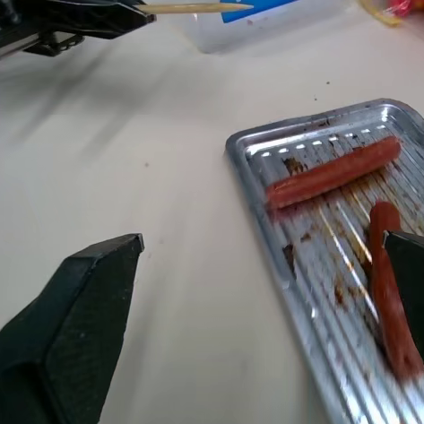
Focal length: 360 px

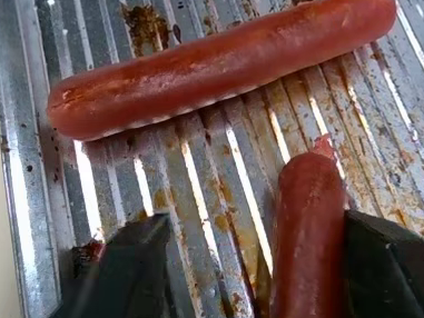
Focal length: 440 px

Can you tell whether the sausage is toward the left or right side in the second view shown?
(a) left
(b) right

a

